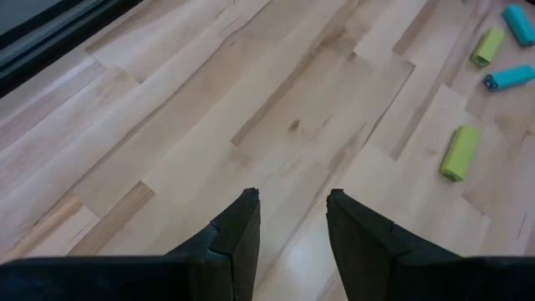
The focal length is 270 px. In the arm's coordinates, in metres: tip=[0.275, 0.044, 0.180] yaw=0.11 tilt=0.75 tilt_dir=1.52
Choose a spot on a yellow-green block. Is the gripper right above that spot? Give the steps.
Yellow-green block: at (465, 141)
Spot straight below the gripper: (254, 239)
Error right in the picture ≈ 0.267 m
Error up in the picture ≈ 0.118 m
Picture right, in the arm's axes = (cos(yaw), sin(yaw)) = (cos(0.11), sin(0.11)) = (0.994, 0.110)
Picture up, in the arm's axes = (-sin(yaw), cos(yaw)) = (-0.110, 0.994)
Move = error right × picture right + error up × picture up = 0.267 × (0.994, 0.110) + 0.118 × (-0.110, 0.994) = (0.252, 0.147) m
Goal = tip + move = (0.275, 0.044) + (0.252, 0.147) = (0.527, 0.191) m
Distance to move = √(0.252² + 0.147²) = 0.292 m
Lined up (within 0.02 m)? 0.292 ≥ 0.02, so no
